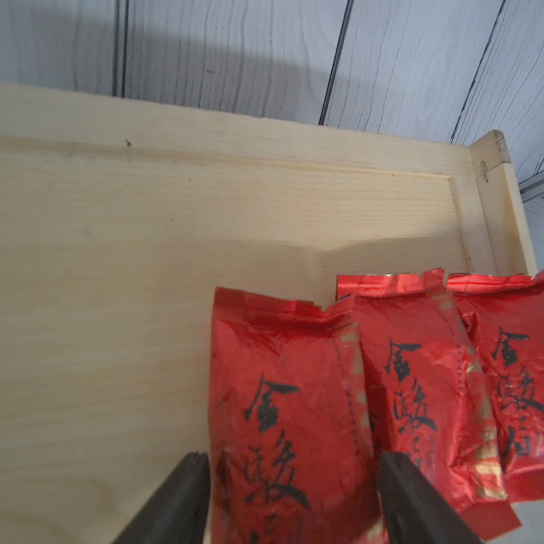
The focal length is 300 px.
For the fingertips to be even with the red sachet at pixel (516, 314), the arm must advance 5cm.
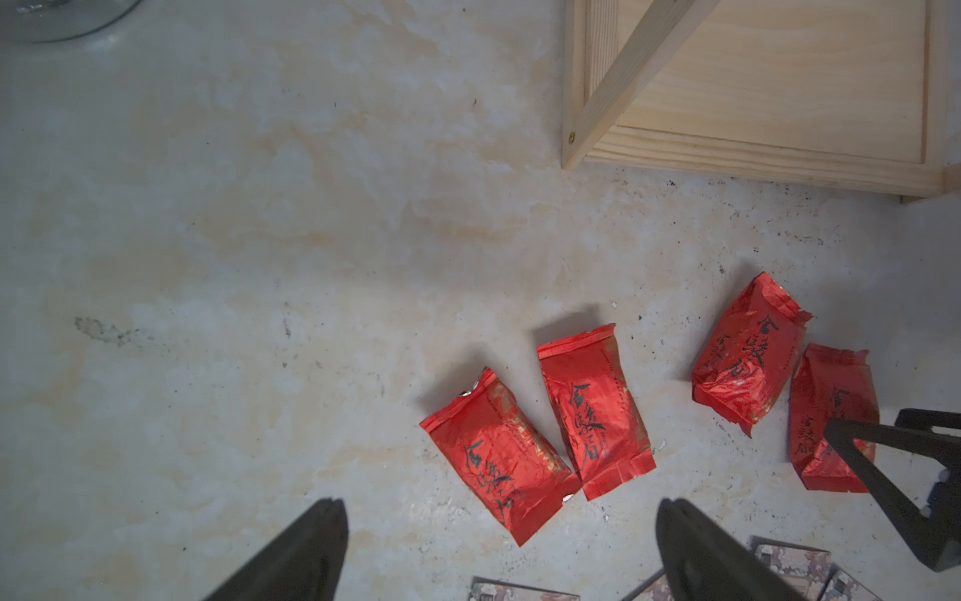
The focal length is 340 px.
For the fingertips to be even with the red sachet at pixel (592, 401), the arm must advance 11cm.
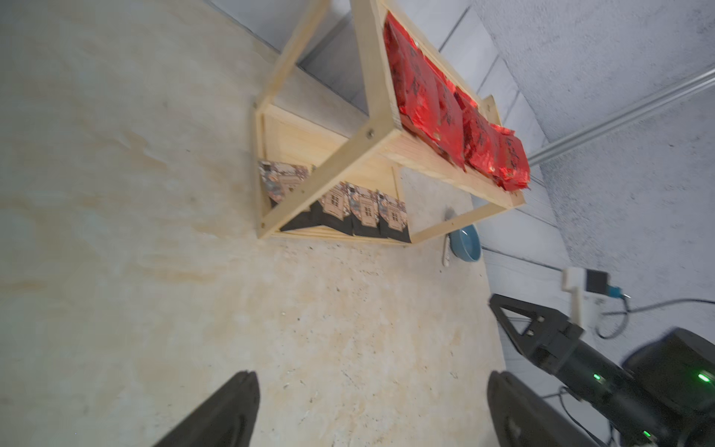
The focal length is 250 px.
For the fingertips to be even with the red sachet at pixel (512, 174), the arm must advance 26cm.
